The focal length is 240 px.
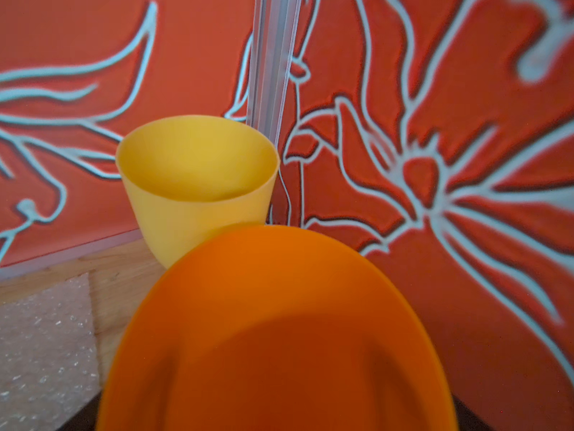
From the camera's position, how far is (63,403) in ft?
0.547

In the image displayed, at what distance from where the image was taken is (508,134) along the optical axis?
5.61 inches

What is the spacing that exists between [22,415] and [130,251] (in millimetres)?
141

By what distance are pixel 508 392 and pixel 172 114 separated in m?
0.370

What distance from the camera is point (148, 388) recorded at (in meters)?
0.077

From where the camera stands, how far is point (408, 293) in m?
0.223

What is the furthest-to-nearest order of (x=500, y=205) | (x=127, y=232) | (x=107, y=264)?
(x=127, y=232) → (x=107, y=264) → (x=500, y=205)

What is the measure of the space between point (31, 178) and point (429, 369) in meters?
0.330

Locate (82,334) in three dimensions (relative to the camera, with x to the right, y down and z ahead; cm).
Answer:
(-17.6, 9.5, 19.9)

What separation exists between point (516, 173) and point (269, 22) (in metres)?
0.238

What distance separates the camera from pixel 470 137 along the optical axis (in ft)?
0.513

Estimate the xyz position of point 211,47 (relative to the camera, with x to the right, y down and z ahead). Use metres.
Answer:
(-0.080, -0.166, 0.249)

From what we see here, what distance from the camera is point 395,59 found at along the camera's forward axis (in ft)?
0.585

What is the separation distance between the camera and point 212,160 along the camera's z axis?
17.0 cm

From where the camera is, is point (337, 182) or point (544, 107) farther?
point (337, 182)

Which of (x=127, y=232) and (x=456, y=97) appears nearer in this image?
(x=456, y=97)

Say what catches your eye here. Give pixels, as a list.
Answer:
- yellow wine glass (198, 178)
- orange wine glass (272, 316)

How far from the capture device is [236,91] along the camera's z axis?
0.291 metres
